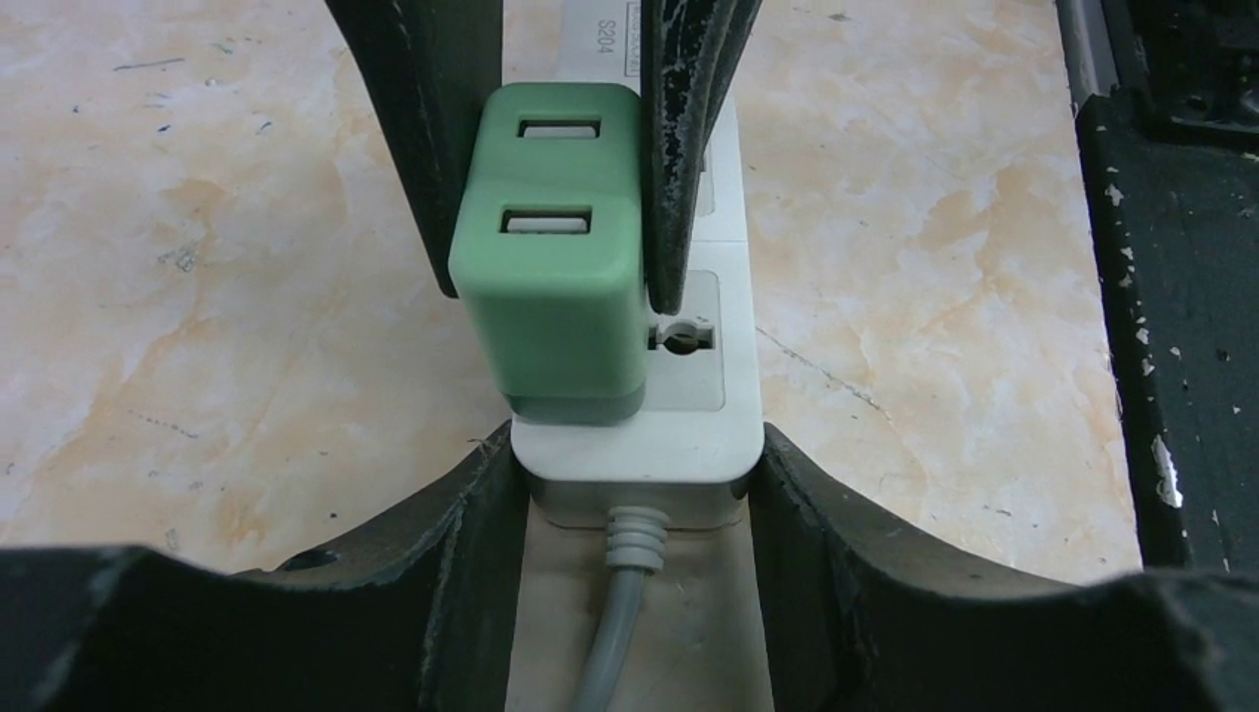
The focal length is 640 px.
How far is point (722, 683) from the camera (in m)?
0.134
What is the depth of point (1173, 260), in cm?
19.0
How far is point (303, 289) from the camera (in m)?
0.184
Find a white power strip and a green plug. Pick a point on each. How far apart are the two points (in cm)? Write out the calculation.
White power strip: pixel (667, 460), depth ≈ 11.9 cm
Green plug: pixel (548, 230), depth ≈ 8.9 cm
Offset in the image plane ≈ 4.1 cm
Depth offset = 11.9 − 8.9 = 3.0 cm
Distance = √(offset in the image plane² + depth offset²) = √(4.1² + 3.0²) = 5.1 cm
